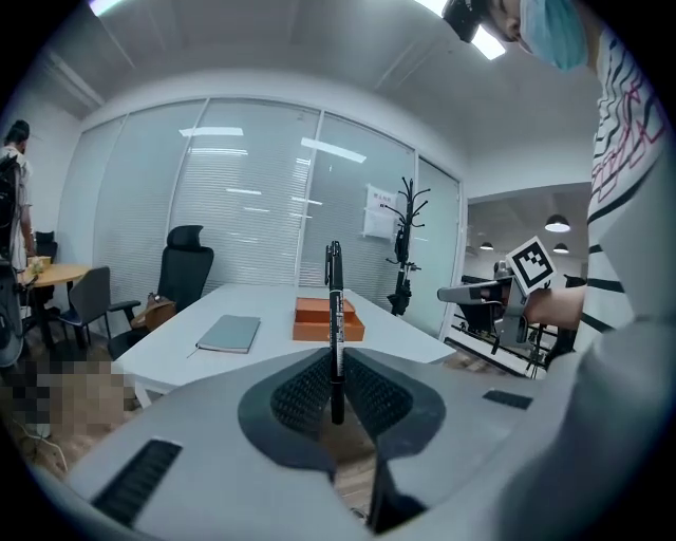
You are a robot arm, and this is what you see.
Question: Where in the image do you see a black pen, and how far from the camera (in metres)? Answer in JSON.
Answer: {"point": [336, 308], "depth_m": 0.12}

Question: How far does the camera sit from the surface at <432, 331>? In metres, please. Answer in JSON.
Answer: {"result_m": 2.04}

